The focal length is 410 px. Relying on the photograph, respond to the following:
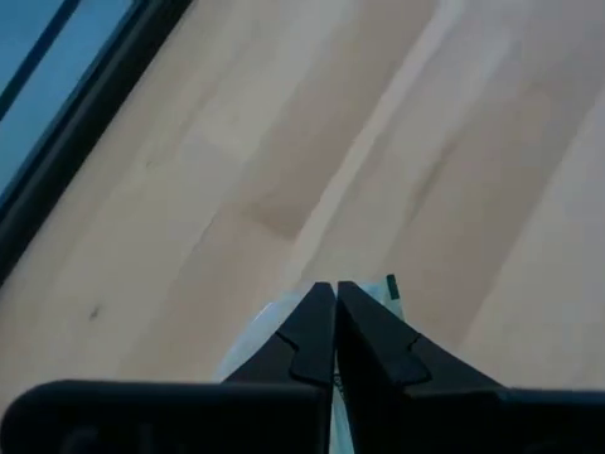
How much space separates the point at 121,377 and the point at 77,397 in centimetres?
20.5

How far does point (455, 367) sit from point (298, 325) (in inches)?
1.13

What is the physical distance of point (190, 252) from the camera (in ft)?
0.73

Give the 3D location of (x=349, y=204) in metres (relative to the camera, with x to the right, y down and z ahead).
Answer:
(0.024, -0.011, 0.214)

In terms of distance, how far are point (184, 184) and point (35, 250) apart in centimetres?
10.2

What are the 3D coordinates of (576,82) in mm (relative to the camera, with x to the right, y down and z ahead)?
(137, -72, 210)

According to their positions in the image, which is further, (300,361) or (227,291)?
(227,291)

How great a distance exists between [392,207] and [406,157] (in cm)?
2.8

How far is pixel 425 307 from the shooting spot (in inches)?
7.74

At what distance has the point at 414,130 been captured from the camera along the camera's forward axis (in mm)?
218

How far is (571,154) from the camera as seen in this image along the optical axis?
0.664 ft

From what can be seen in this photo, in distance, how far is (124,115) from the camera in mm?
251

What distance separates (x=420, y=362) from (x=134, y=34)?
261 mm

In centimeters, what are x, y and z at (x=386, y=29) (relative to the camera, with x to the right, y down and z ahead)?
(4.7, -11.2, 23.5)

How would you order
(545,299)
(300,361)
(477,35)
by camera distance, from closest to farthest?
(300,361) → (545,299) → (477,35)

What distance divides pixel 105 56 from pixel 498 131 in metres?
0.23

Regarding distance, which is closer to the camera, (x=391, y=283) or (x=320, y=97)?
(x=391, y=283)

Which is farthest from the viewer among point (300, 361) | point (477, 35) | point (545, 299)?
point (477, 35)

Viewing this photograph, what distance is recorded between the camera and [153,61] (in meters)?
0.26

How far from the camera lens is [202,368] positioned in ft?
0.68

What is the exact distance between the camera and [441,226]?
204mm

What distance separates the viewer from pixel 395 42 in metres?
0.23

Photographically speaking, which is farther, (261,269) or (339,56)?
(339,56)
